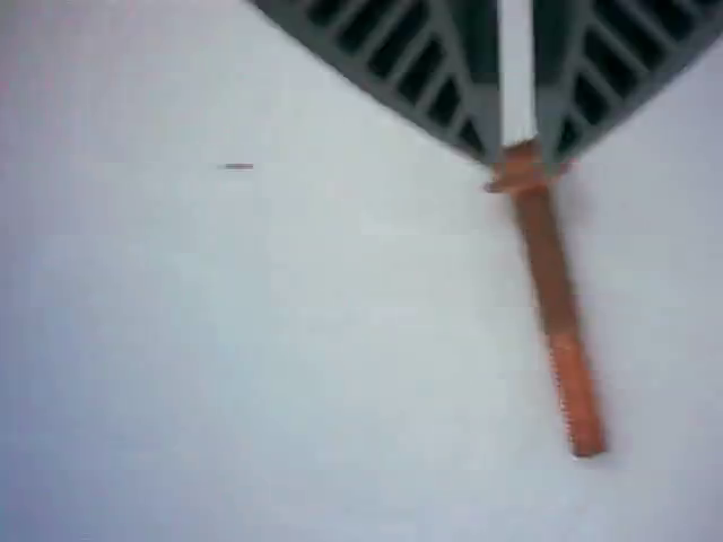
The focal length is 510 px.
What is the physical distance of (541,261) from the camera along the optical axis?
0.259 metres

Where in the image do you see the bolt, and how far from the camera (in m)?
(552, 304), 0.261 m

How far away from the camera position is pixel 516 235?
273 millimetres

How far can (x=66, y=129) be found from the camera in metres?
0.267

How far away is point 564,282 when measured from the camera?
0.260 meters

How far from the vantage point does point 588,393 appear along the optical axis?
26.7 centimetres

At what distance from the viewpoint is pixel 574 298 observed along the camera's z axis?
0.892 ft

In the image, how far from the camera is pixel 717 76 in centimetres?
26.4
